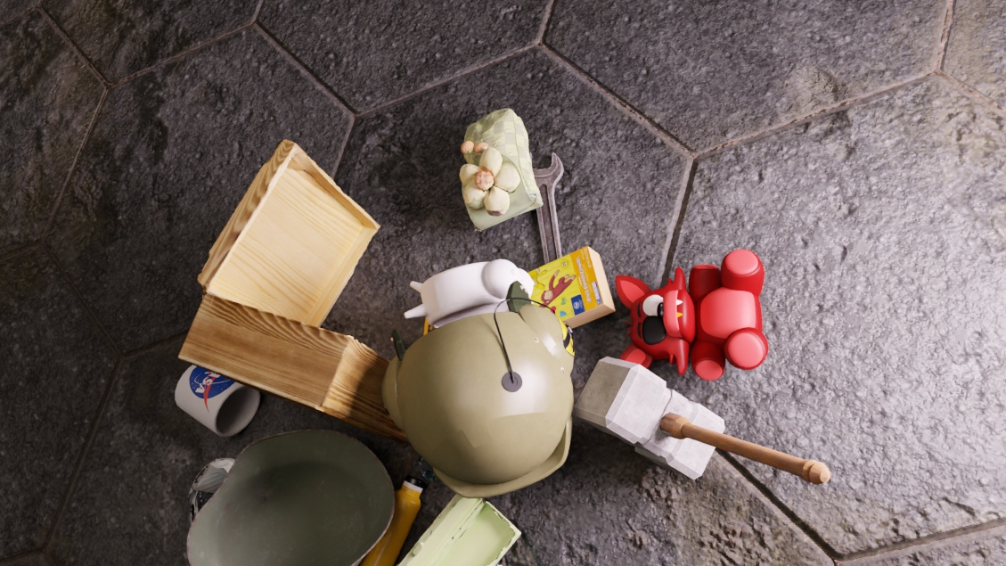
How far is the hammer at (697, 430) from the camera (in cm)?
90.0
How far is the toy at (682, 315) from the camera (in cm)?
106.0
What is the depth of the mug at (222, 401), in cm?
127.0
